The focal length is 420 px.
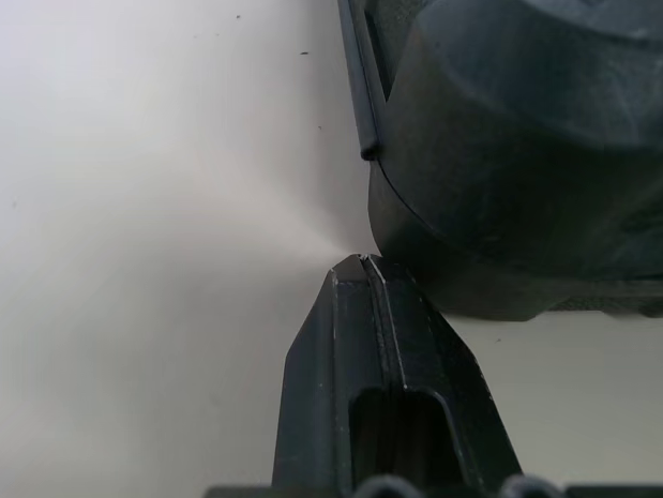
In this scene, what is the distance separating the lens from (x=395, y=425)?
0.06 m

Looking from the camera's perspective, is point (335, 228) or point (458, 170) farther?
point (335, 228)

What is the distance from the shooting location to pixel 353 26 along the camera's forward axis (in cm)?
11.0

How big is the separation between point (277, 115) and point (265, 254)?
0.04 metres

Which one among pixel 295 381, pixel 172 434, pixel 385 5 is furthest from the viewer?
pixel 385 5

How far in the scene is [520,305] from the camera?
81 millimetres

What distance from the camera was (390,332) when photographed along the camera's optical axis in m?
0.06

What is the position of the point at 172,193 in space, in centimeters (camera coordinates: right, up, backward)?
(-4.1, 1.4, -10.8)

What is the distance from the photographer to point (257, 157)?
11.4 centimetres

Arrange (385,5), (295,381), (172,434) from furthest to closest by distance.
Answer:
1. (385,5)
2. (172,434)
3. (295,381)

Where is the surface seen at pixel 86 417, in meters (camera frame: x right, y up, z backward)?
(-0.050, -0.034, -0.084)

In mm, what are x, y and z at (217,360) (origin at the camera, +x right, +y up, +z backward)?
(-24, -24, -90)

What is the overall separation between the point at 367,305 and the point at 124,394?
5.6cm

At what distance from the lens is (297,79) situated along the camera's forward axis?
0.13m

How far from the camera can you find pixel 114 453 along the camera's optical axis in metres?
0.08

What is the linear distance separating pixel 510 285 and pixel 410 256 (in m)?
0.02

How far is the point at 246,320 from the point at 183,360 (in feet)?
0.05

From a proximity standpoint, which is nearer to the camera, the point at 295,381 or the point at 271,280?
the point at 295,381

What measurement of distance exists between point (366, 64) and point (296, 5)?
0.07 m

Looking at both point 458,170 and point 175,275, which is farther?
point 175,275

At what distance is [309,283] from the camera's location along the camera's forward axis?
0.323 ft

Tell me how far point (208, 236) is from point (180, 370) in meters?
0.03

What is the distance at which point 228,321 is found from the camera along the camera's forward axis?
9.4 cm
